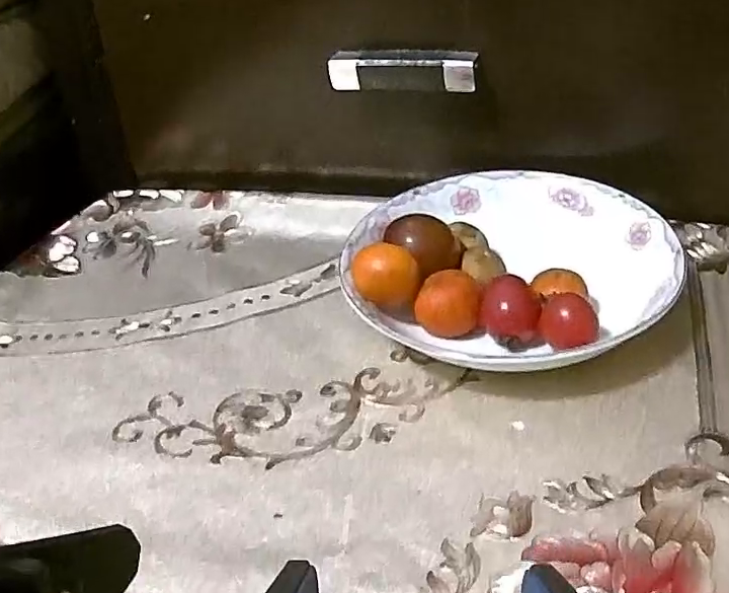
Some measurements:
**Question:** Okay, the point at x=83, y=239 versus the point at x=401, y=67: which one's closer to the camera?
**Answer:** the point at x=401, y=67

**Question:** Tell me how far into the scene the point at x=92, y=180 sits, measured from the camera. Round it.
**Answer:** 57 centimeters

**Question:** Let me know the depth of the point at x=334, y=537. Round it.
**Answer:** 29 centimeters

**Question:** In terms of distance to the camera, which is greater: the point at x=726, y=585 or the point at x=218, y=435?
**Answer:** the point at x=218, y=435

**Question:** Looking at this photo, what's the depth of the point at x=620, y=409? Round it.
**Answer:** 33 centimeters

